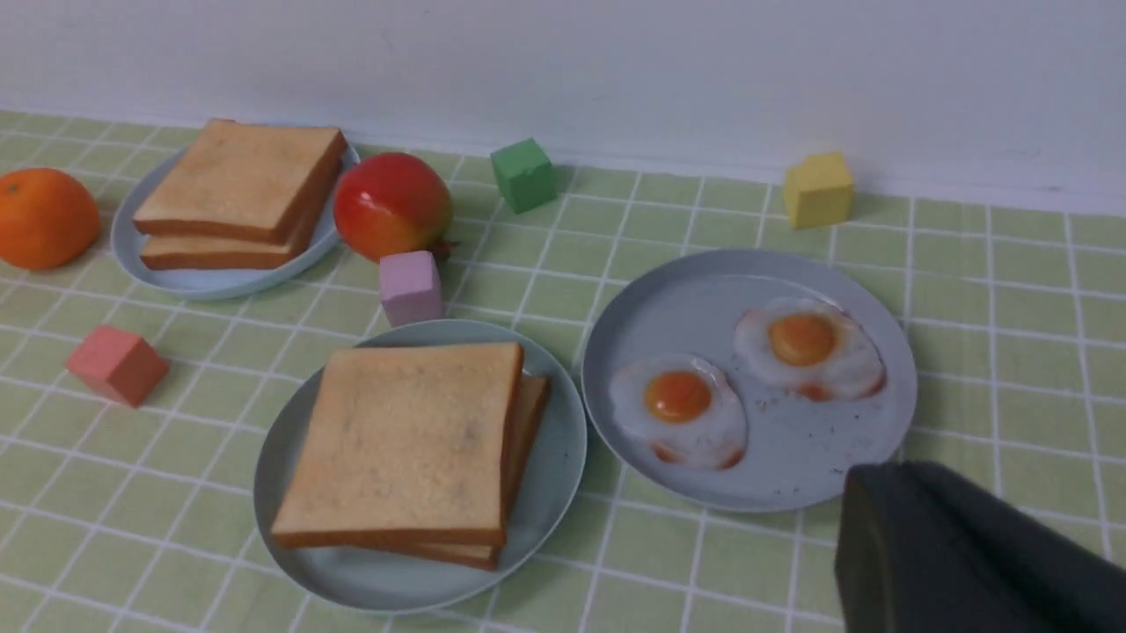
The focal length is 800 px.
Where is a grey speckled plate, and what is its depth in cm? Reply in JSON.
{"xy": [674, 313], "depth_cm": 51.0}
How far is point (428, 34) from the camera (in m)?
0.580
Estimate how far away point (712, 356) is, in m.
0.486
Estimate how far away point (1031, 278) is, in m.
0.500
